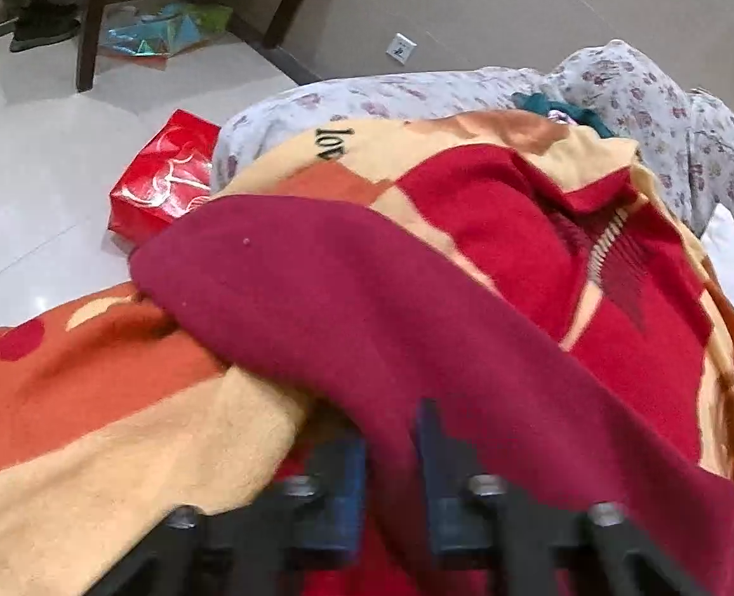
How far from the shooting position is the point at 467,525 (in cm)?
6.6

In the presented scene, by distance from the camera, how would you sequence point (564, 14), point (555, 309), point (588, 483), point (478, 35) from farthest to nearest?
point (478, 35) → point (564, 14) → point (555, 309) → point (588, 483)

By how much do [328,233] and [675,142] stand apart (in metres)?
0.77

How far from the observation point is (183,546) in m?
0.06

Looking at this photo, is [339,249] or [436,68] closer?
[339,249]

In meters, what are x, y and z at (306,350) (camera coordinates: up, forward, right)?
(-0.014, 0.105, -0.016)

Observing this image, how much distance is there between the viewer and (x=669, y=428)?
15.3cm

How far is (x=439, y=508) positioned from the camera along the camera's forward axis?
70mm

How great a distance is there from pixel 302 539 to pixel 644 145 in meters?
0.79

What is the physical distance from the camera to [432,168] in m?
0.17

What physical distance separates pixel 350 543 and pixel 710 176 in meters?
0.86

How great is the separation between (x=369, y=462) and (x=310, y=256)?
2.60 inches

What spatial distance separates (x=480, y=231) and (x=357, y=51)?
1.26m

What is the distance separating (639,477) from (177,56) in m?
1.45

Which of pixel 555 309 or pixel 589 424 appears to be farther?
pixel 555 309

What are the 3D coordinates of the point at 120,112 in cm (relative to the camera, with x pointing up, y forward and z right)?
(48.7, 79.5, -65.7)

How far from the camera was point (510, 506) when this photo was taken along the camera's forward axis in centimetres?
6.6

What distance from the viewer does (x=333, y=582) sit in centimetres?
8.6

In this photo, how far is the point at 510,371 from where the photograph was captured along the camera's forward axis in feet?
0.40

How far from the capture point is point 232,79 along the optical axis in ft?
3.55

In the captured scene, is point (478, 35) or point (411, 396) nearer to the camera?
point (411, 396)

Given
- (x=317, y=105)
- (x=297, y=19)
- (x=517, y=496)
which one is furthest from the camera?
(x=297, y=19)

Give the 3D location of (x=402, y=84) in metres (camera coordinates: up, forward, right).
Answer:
(0.226, 0.370, 0.034)
